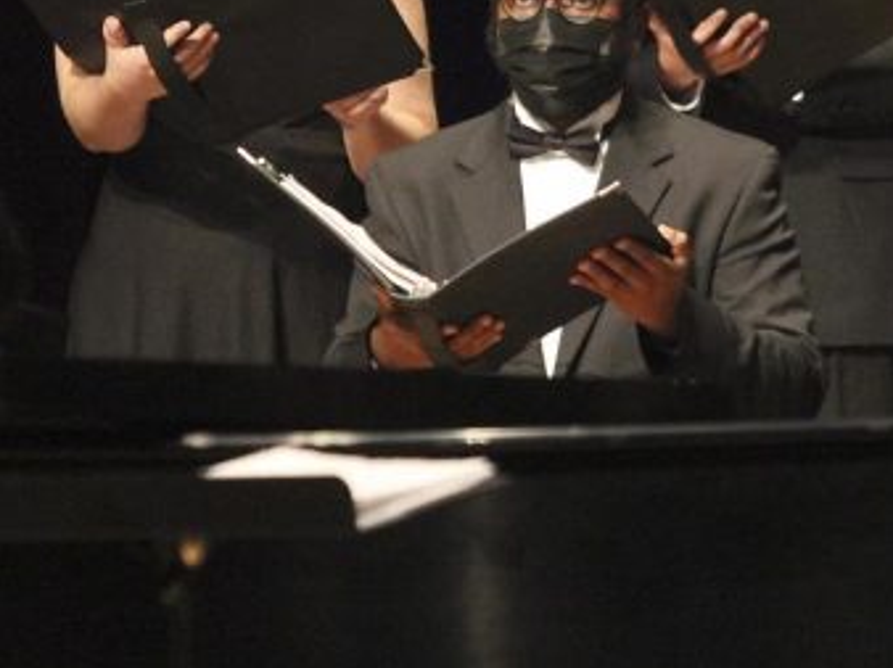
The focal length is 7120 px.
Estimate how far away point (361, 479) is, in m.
6.660
